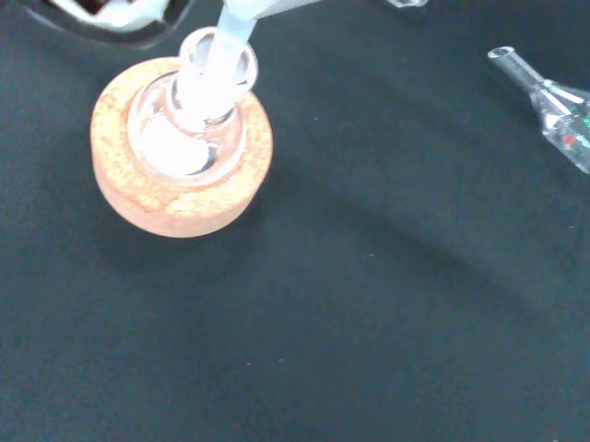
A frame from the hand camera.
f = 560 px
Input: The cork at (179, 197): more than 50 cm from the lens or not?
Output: no
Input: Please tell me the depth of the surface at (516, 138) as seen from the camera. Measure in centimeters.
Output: approximately 34.8 cm
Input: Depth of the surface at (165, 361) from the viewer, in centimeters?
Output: approximately 24.6 cm
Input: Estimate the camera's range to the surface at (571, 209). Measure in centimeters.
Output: approximately 34.5 cm
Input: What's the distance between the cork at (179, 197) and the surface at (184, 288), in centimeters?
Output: approximately 4.7 cm
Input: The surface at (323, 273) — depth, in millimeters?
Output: approximately 281 mm
